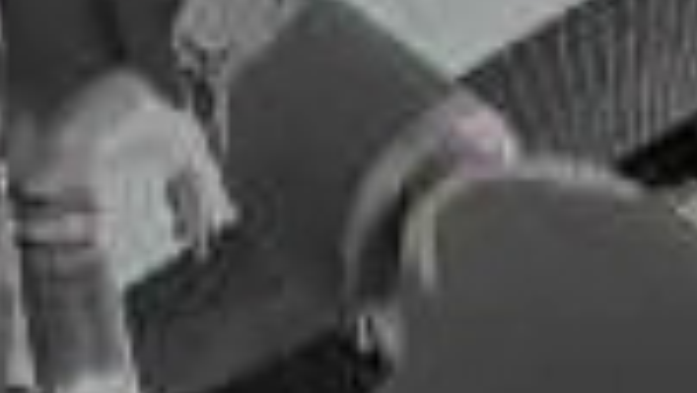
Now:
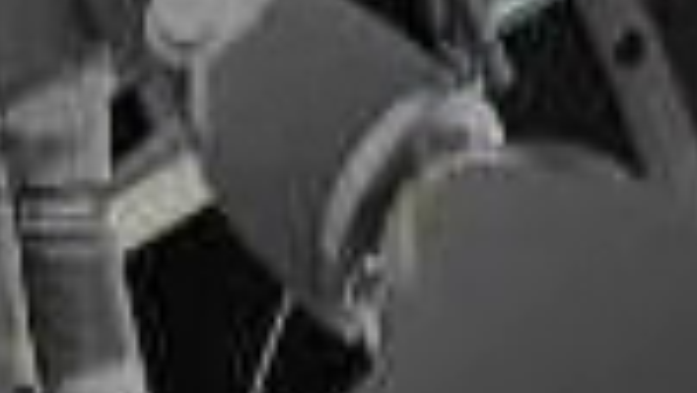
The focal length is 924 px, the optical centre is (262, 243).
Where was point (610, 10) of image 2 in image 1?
out of view
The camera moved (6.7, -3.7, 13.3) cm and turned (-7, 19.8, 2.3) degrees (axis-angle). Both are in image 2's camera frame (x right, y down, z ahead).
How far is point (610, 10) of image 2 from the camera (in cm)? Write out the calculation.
Same point in image 1: out of view, so can't triangulate
Depth ≈ 106.5 cm
